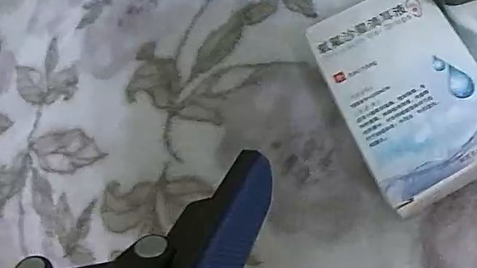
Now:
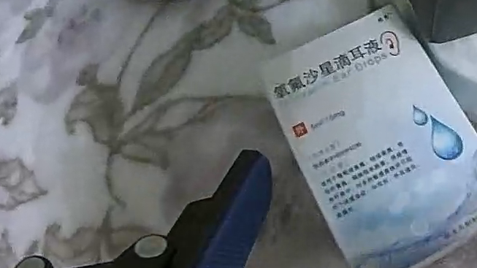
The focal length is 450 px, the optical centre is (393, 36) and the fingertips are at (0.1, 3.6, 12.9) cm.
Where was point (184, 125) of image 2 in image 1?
[237, 88]
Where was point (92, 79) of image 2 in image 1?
[150, 55]
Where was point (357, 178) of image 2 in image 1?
[386, 114]
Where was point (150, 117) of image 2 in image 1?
[205, 82]
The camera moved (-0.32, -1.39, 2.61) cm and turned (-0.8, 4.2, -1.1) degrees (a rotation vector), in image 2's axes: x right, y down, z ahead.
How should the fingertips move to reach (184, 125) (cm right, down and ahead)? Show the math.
In image 1: (237, 88)
Lens distortion: too large to triangulate
Estimated depth ≈ 14.4 cm
Right of the camera ≈ -7.3 cm
Down from the camera ≈ 3.1 cm
From the fingertips = (right, down, depth) - fingertips = (-7.3, 3.1, 14.4) - (0.1, 3.6, 12.9) = (-7.4, -0.5, 1.5) cm
Between the fingers? no
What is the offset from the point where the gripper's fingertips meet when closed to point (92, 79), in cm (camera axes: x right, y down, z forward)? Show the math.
In image 1: (150, 55)
Lens distortion: too large to triangulate
Estimated depth ≈ 15.5 cm
Right of the camera ≈ -12.4 cm
Down from the camera ≈ 1.8 cm
From the fingertips = (right, down, depth) - fingertips = (-12.4, 1.8, 15.5) - (0.1, 3.6, 12.9) = (-12.5, -1.8, 2.6) cm
Between the fingers? no
